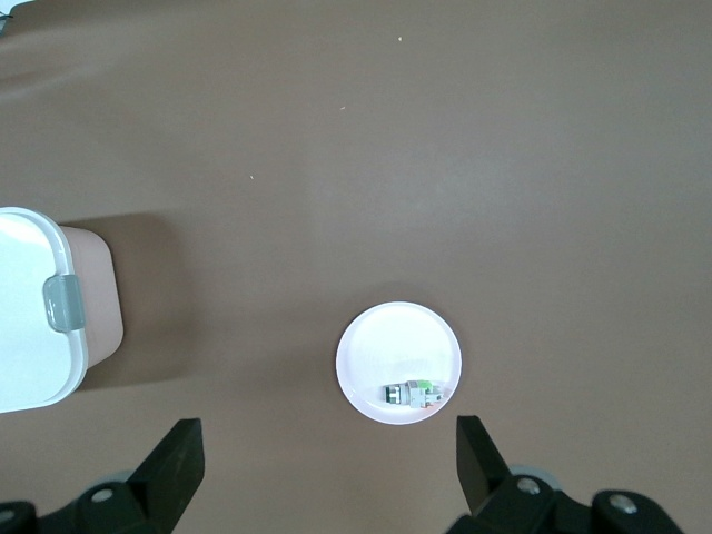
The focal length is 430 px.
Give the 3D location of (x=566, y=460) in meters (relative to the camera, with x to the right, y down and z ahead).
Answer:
(0.319, 0.293, 0.654)

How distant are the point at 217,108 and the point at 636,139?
0.612m

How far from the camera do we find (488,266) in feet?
2.087

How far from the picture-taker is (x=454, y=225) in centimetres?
63.3

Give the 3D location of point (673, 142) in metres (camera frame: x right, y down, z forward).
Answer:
(0.457, -0.183, 0.619)

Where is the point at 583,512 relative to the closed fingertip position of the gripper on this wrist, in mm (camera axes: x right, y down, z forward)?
(64, -2, -63)

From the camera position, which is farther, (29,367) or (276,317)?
(276,317)

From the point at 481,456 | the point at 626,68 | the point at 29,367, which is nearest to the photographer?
the point at 481,456

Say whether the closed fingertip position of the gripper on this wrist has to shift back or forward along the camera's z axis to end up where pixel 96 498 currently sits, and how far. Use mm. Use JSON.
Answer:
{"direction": "back", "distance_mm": 62}

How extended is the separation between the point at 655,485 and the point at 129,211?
90.0cm

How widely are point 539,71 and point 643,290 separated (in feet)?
1.172

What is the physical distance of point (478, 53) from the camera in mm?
614

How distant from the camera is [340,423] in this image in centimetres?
65.5

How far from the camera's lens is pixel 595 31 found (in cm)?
61.0

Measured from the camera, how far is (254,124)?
62.5 centimetres

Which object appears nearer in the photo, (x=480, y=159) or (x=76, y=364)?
(x=76, y=364)

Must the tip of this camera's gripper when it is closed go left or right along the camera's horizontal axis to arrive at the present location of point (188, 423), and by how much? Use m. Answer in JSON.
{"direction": "left", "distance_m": 0.050}

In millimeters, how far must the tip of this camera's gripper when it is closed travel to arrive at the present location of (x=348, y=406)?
512

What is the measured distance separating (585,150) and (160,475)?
0.675 m

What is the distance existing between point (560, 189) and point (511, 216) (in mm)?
81

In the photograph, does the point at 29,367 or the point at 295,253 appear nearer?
the point at 29,367

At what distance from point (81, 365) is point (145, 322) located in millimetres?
148

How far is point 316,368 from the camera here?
2.133ft

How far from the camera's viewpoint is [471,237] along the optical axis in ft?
2.079

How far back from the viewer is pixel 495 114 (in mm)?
620

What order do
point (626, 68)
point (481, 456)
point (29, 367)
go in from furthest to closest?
point (626, 68) → point (29, 367) → point (481, 456)

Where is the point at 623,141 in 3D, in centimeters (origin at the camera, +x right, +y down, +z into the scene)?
(38.5, -18.5, 62.0)
